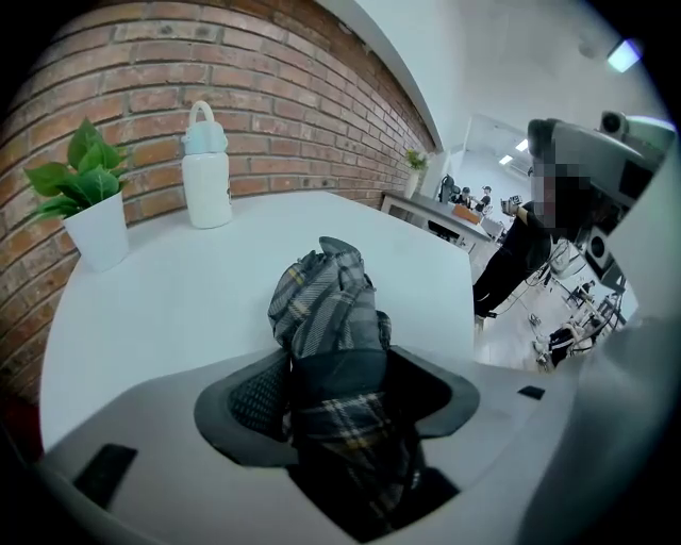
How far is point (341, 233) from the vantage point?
339 mm

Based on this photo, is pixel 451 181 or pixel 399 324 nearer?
pixel 399 324

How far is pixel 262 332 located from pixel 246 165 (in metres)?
0.50

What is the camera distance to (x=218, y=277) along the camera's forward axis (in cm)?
17.7

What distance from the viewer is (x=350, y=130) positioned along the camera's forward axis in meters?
0.61

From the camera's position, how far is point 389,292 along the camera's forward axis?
218 mm

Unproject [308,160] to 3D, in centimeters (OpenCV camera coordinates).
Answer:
(-13.4, -43.5, 54.6)

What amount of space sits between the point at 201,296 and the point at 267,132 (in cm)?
50.9

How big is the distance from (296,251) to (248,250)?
0.08 m

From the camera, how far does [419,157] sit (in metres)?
0.91

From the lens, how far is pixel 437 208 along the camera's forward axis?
1154mm

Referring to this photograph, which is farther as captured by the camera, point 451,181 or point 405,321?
point 451,181

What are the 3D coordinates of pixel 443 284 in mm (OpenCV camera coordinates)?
(179, 23, 258)

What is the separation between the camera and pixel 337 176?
0.72 m

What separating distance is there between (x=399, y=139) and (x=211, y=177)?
130.7cm

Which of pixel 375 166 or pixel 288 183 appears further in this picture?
pixel 375 166

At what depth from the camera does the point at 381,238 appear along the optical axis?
1.183ft

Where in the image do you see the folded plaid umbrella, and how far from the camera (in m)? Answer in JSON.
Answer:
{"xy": [326, 298], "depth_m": 0.078}
